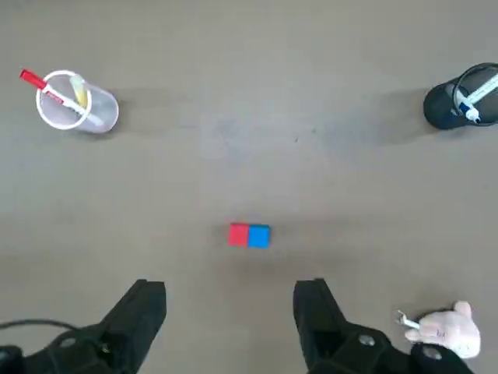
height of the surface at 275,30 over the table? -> 0 centimeters.
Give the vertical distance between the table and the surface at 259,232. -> 4 centimeters.
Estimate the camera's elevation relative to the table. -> 56 centimeters.
